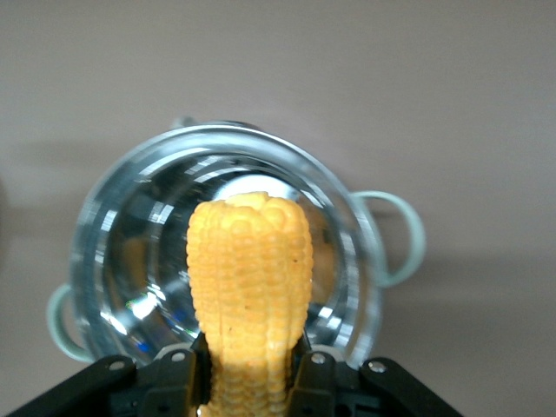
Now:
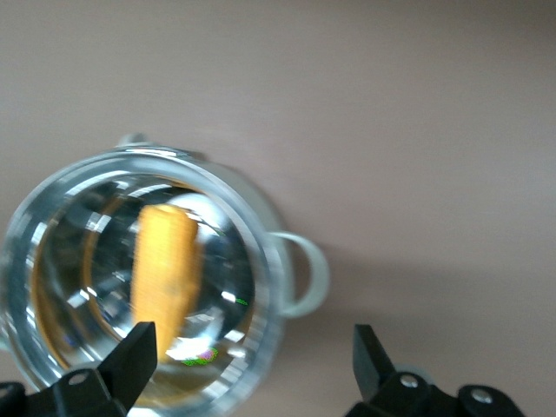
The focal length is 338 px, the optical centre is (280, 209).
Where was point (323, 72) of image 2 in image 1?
[363, 25]
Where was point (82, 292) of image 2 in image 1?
[150, 295]
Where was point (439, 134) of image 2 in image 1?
[505, 67]
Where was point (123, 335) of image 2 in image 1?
[196, 335]
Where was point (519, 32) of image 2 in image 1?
out of view
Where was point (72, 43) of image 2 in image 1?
[101, 47]
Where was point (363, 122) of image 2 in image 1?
[416, 71]
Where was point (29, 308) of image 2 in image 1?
[103, 312]
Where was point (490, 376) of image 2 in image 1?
out of view
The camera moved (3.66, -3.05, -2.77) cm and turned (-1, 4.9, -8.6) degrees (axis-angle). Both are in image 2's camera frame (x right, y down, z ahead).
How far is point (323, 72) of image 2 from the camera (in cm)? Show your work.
Match in image 1: (363, 25)
Lens distortion: small
Corrected for the turn = (363, 25) rotated by (1, -4.9, 8.6) degrees = (360, 33)
Shift in y = 33 - 72 = -39 px
Pixels from centre = 33 - 209 = -176 px
Depth = (focal length × move down - pixels from centre × move ahead) / shift = (338 × (-3.05) - (-176) × (-2.77)) / (-39) = (-1030.9 - 487.52) / (-39) = -1518.42 / (-39) = 38.9 cm
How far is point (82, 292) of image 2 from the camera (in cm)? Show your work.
Match in image 1: (150, 295)
Lens distortion: small
Corrected for the turn = (150, 295) rotated by (1, -4.9, 8.6) degrees = (105, 269)
Shift in x = 105 - 82 = 23 px
Pixels from centre = 105 - 280 = -175 px
Depth = (focal length × move right - pixels from centre × move ahead) / shift = (338 × 3.66 - (-175) × (-2.77)) / 23 = (1237.08 - 484.75) / 23 = 752.33 / 23 = 32.7 cm
